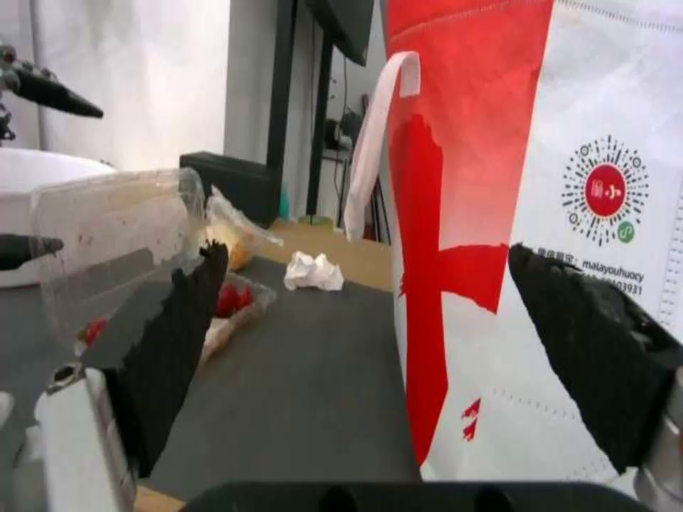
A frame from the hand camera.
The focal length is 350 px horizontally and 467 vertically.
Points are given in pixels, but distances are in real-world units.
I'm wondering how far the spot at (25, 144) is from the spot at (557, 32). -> 49.8in.
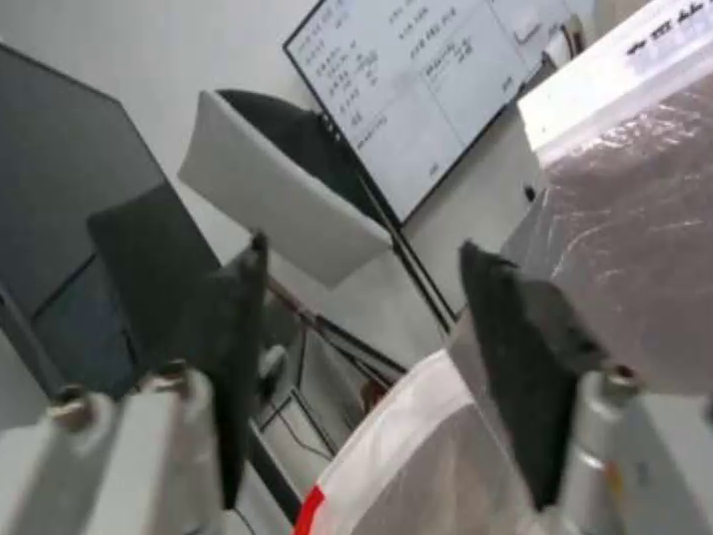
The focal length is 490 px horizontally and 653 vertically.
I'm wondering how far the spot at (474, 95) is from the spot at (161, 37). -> 70.7in.
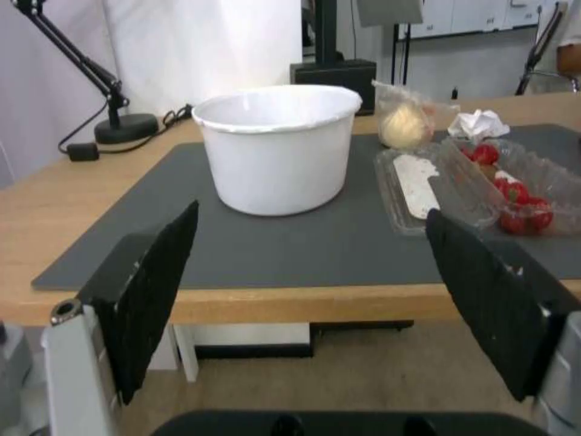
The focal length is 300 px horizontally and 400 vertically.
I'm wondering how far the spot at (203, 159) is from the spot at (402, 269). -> 15.4in.
